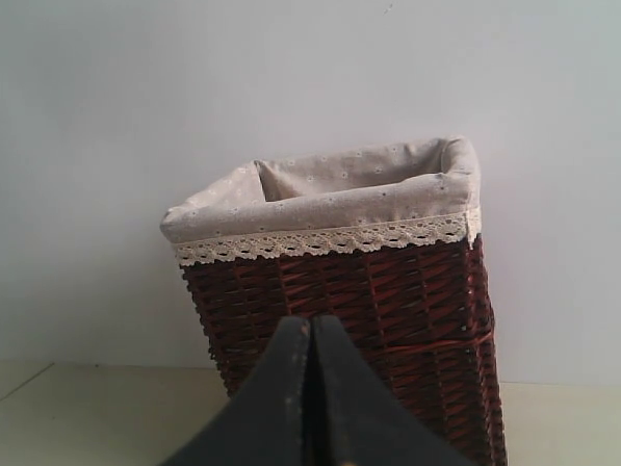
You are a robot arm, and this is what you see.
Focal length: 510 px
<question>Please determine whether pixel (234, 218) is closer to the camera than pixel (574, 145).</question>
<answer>yep</answer>
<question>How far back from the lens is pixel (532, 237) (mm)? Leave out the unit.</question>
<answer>641</answer>
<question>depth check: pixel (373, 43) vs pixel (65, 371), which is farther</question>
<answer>pixel (65, 371)</answer>
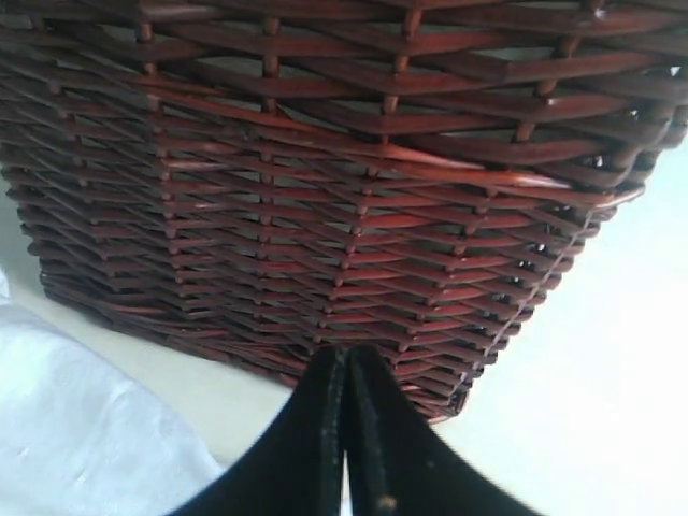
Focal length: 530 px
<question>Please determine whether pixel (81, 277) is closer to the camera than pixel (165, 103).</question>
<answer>nope</answer>
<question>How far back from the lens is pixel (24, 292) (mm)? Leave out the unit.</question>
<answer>349</answer>
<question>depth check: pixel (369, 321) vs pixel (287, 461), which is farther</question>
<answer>pixel (369, 321)</answer>
